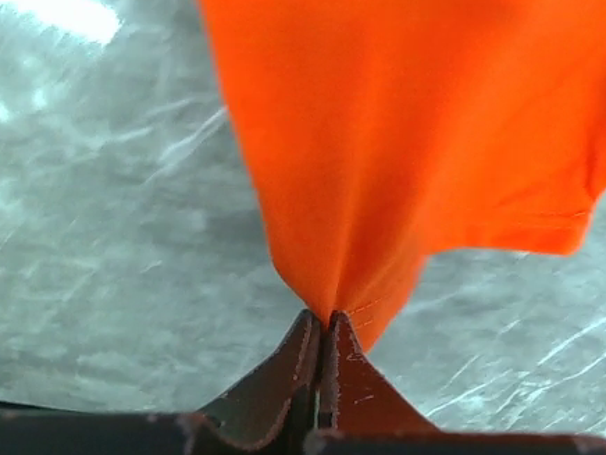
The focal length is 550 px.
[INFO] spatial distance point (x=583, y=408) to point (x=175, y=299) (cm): 23.3
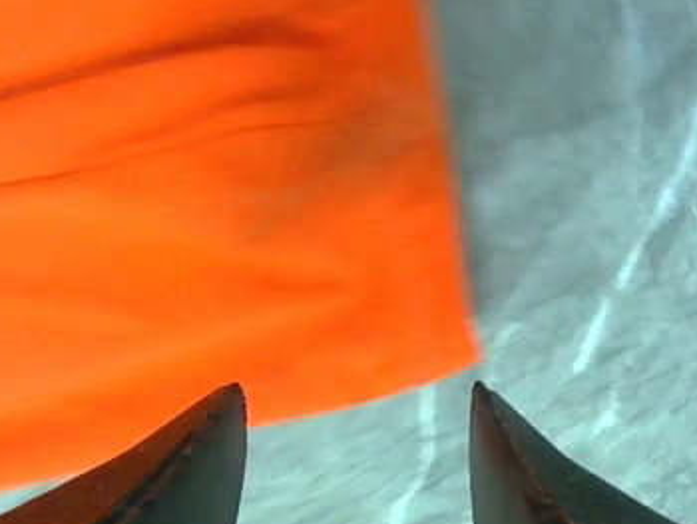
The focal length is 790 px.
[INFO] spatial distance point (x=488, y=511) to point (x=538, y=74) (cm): 9.6
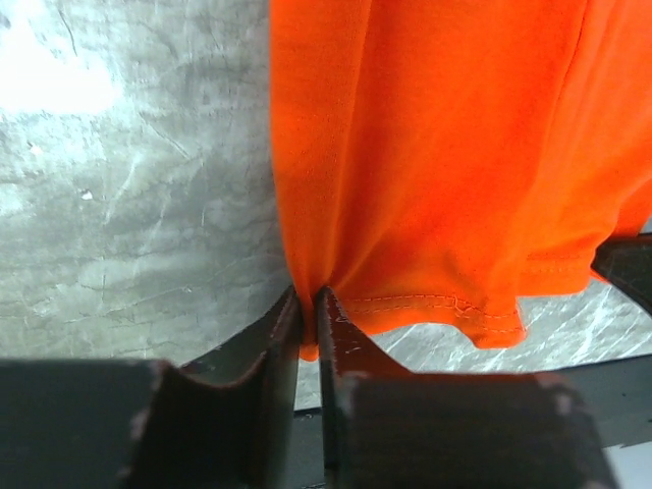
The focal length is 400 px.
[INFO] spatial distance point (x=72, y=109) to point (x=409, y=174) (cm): 9.7
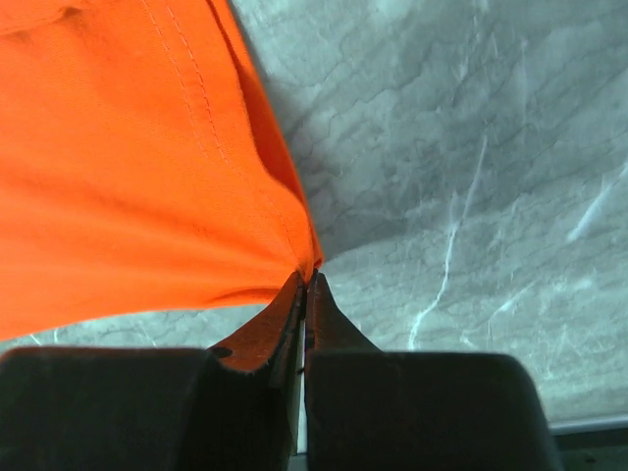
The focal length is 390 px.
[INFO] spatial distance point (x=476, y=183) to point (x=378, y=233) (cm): 4.0
